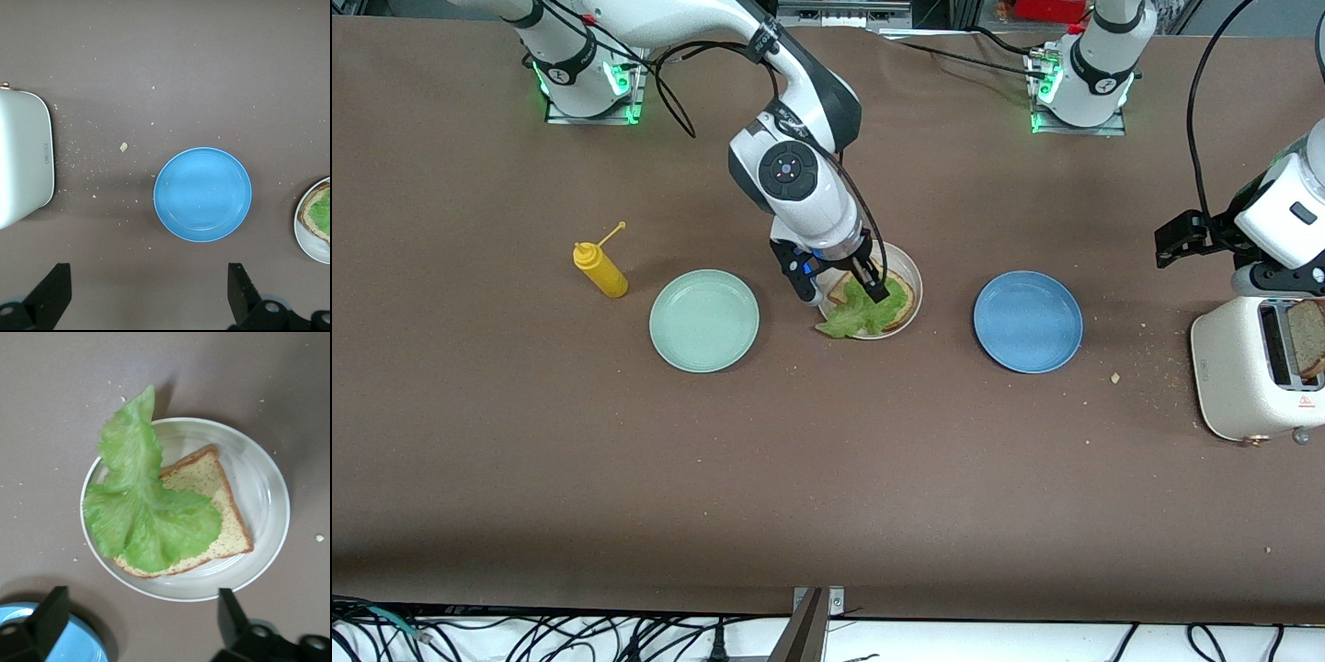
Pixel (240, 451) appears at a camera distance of 237 millimetres.
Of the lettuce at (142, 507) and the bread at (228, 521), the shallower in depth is the lettuce.
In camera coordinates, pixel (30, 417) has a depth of 257 millimetres.
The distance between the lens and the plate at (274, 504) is 251 millimetres.
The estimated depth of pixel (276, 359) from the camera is 216 millimetres.
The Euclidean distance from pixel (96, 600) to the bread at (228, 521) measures 212 millimetres.
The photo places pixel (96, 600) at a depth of 350 millimetres.
